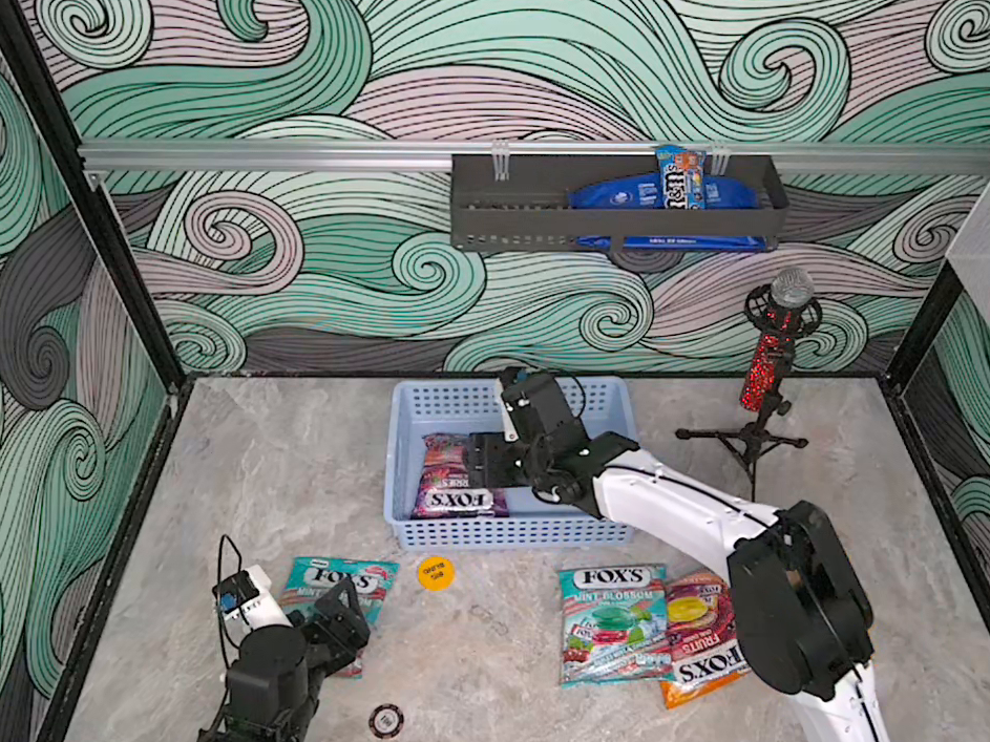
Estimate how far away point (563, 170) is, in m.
0.96
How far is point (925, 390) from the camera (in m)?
1.22
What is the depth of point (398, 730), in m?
0.87
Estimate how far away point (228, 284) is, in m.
1.16
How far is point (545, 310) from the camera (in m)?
1.19
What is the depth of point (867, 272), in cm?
113.3
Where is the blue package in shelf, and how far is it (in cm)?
(632, 191), 94.9 cm
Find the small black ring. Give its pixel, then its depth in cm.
(385, 721), 87.8 cm
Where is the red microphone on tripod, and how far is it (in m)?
(779, 313), 0.977 m
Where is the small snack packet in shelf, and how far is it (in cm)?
(682, 169), 92.7 cm
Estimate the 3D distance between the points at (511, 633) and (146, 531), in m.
0.52
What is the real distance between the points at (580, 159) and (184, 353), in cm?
70.8
